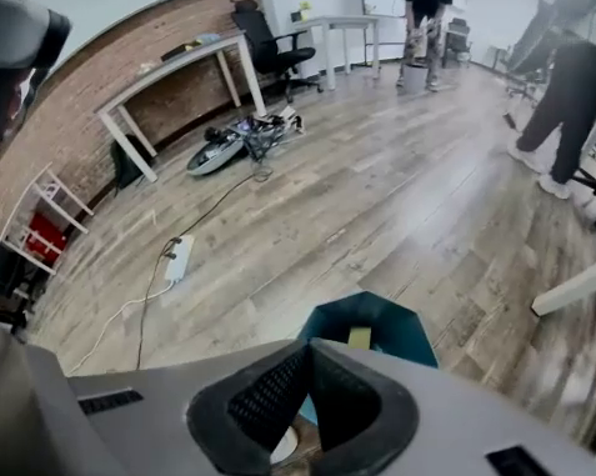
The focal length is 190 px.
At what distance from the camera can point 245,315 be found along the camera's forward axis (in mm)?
608

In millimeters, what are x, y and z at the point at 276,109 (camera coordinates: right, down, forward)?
(-216, -1233, 1623)

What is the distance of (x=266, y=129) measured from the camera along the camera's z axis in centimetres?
123.7

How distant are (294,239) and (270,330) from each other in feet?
1.142

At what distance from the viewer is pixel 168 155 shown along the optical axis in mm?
1658

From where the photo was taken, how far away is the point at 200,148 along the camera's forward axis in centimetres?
150.4

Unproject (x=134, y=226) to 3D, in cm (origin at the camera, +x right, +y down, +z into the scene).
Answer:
(-114.2, -8.7, 110.1)

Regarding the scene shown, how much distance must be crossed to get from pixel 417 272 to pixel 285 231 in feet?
1.705

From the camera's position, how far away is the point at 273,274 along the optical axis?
675 mm

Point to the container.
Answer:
(359,336)

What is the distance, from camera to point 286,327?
55.7cm

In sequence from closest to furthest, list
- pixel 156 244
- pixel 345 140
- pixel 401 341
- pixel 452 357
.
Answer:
pixel 401 341 → pixel 452 357 → pixel 156 244 → pixel 345 140

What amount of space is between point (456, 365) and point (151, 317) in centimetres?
113.8

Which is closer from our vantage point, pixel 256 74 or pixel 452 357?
pixel 452 357

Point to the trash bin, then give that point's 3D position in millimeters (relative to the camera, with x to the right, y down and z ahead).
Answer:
(407, 332), at (192, 167, 279)

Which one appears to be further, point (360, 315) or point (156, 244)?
point (156, 244)

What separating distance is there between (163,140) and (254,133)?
1.447 meters

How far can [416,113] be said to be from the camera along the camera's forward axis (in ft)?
3.852

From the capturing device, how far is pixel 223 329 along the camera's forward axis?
1.952 ft
